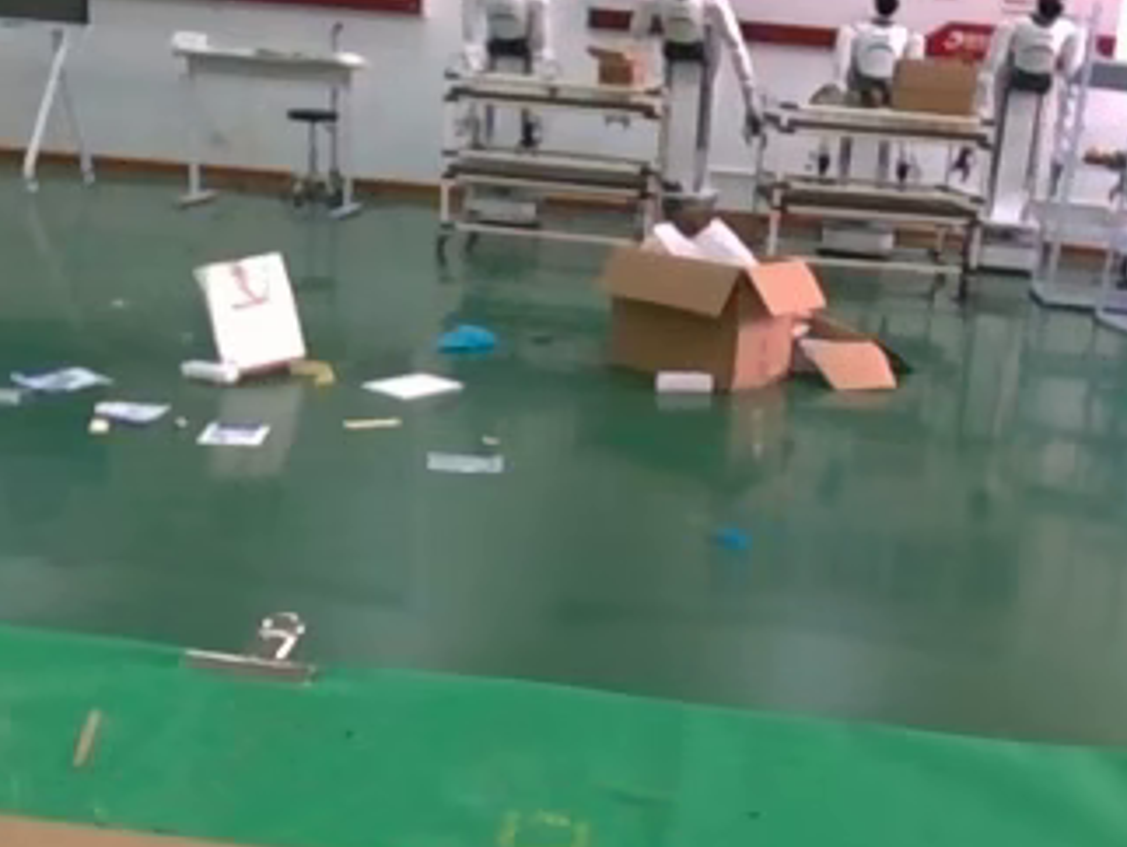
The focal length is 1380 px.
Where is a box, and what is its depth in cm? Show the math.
Pixel: (687, 316)
Endpoints: (615, 314), (793, 327)
Span in the image = sqrt((793 - 615)^2 + (327 - 314)^2) = 178 px
Real span: about 56.9 cm
Distance = focal length * real span / span in the image = 1380 * 56.9 / 178 = 441.1 cm
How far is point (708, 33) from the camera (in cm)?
562.0
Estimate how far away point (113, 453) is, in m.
3.430
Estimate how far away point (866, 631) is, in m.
2.891
